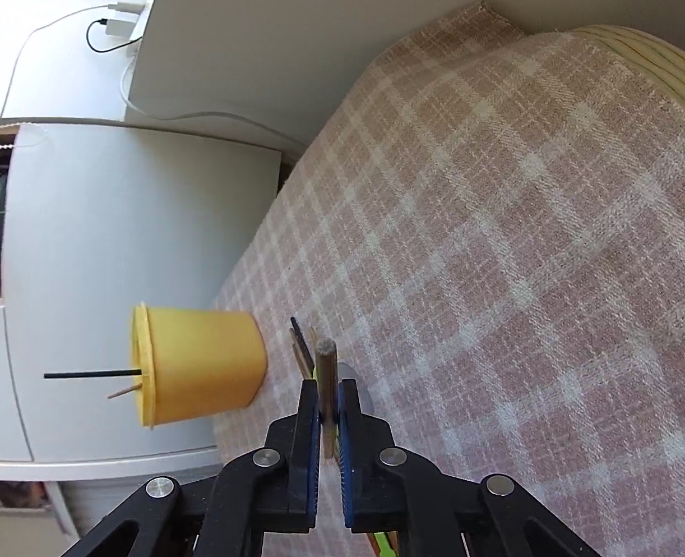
**Work out how far pixel (x=619, y=271) is from the camera's viewpoint. I need it in centimeters.**
10.9 cm.

**For the brown chopstick at (x=327, y=377) and the white cabinet at (x=100, y=265), whose distance to the camera is larger?**
The white cabinet.

**What's the range from the camera to pixel (x=94, y=549)? I need it in centimeters.**
3.7 cm.

**Tell me the distance from the camera to pixel (x=378, y=249). I need it in centimeters.**
24.2 cm.

**what is distance of pixel (x=306, y=87) to the camera
I need it in centimeters.**
35.4 cm.

